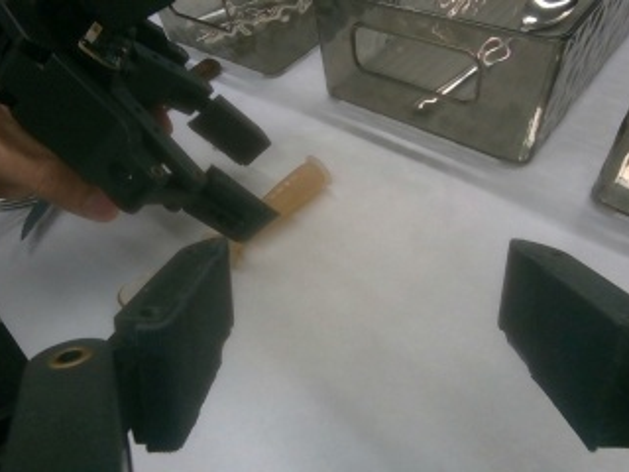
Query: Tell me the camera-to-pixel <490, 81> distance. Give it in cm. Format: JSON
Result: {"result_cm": 21.3}
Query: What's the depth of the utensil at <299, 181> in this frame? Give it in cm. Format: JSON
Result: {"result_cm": 24.7}
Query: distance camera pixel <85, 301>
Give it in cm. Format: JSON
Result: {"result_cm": 23.0}
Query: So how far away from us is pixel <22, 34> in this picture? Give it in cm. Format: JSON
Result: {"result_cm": 13.9}
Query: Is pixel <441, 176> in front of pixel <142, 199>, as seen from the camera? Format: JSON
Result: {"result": false}
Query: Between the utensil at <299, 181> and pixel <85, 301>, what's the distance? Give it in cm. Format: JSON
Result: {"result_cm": 13.2}
